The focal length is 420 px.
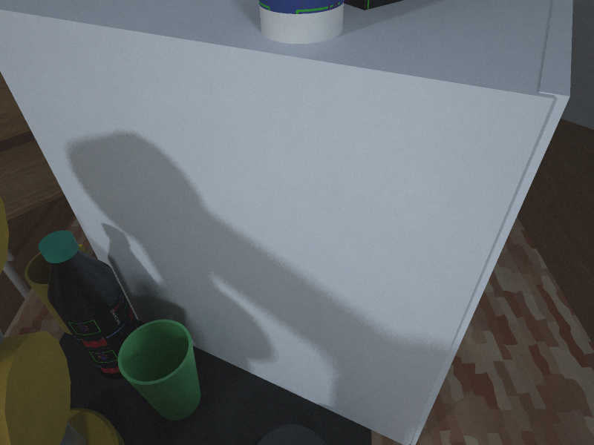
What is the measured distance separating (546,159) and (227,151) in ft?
8.021

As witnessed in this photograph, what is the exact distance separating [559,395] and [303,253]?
14.69 inches

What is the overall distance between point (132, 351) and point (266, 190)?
0.253 m

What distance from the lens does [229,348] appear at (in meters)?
0.479

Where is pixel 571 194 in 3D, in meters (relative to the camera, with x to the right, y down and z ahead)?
(1.342, -0.136, 2.030)

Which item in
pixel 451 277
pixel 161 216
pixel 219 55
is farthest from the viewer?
pixel 161 216

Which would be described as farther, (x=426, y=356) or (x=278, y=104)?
(x=426, y=356)

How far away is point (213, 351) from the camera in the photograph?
0.505 m

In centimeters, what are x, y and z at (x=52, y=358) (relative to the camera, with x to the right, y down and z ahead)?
(-19.2, 10.7, 32.6)

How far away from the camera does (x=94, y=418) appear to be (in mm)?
426

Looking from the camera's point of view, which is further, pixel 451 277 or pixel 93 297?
pixel 93 297

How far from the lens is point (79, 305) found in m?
0.400

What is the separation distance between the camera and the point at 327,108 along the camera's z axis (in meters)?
0.220

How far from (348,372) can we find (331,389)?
0.051m

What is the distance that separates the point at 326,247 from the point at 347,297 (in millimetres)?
51

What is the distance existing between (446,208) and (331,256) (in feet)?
0.312

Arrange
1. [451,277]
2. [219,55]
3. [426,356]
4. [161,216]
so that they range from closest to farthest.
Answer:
[219,55], [451,277], [426,356], [161,216]

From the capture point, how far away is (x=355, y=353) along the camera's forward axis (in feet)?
1.186

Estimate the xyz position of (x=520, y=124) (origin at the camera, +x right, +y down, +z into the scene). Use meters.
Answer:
(0.098, -0.043, 0.181)

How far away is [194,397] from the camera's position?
1.467ft

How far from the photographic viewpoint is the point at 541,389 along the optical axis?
1.549 feet

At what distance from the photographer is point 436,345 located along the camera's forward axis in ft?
0.998
